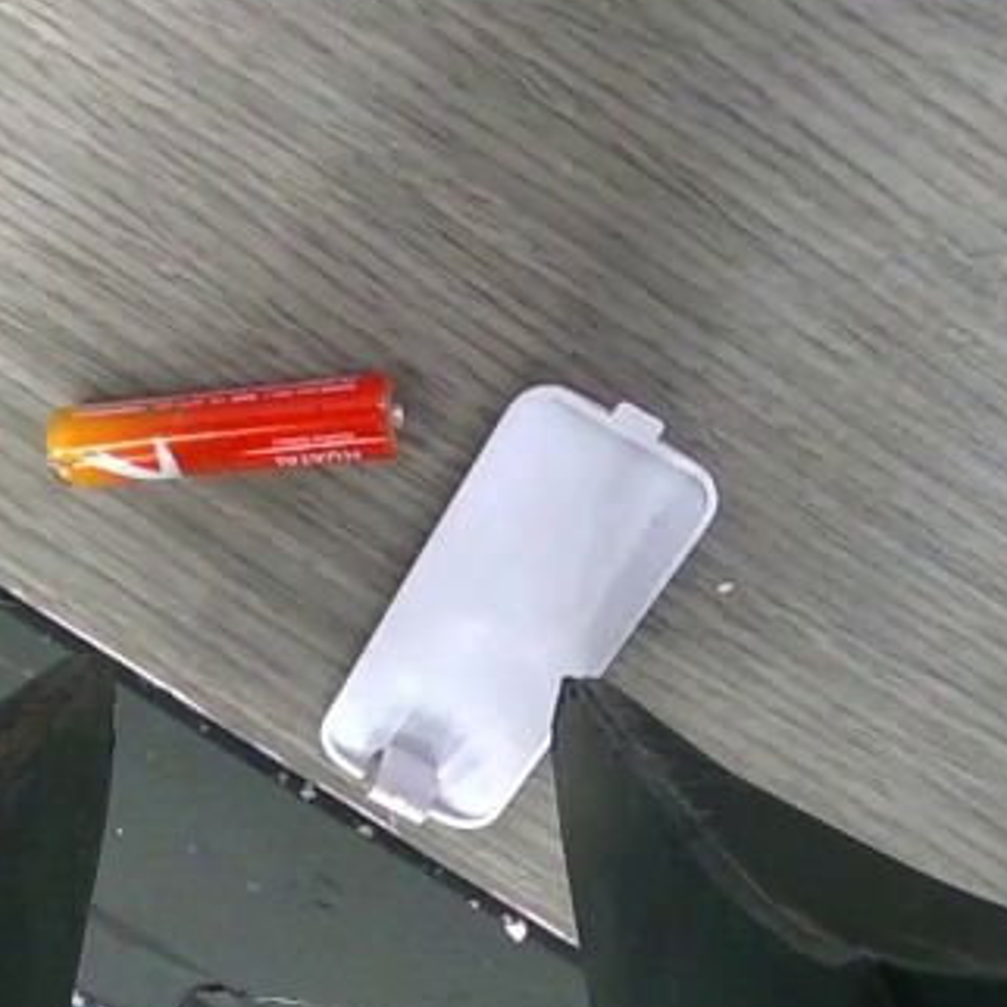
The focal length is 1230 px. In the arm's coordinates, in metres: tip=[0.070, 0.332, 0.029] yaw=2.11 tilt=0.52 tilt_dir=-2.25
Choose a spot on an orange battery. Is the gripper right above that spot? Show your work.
Orange battery: at (223, 430)
Going straight down, the gripper lands at: (352, 649)
Error right in the picture ≈ -0.014 m
Error up in the picture ≈ 0.032 m
Picture right, in the arm's axes = (cos(yaw), sin(yaw)) = (cos(2.11), sin(2.11)) = (-0.513, 0.858)
Picture up, in the arm's axes = (-sin(yaw), cos(yaw)) = (-0.858, -0.513)
Move = error right × picture right + error up × picture up = -0.014 × (-0.513, 0.858) + 0.032 × (-0.858, -0.513) = (-0.020, -0.028) m
New position = tip + move = (0.070, 0.332) + (-0.020, -0.028) = (0.050, 0.304) m
Length of the move = √((-0.020)² + (-0.028)²) = 0.034 m
Lined up (within 0.02 m)? 0.034 ≥ 0.02, so no
